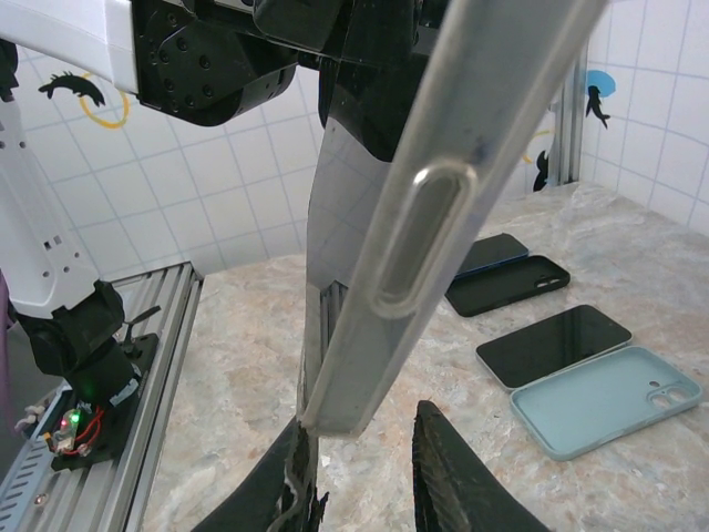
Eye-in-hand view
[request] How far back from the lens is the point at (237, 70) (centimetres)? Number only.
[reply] 20.3
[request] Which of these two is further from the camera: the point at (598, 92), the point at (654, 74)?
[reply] point at (598, 92)
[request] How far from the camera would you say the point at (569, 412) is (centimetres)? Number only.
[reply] 37.9
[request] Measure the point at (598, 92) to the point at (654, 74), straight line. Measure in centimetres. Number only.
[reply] 11.5
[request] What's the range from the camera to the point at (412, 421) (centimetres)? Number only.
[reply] 40.6
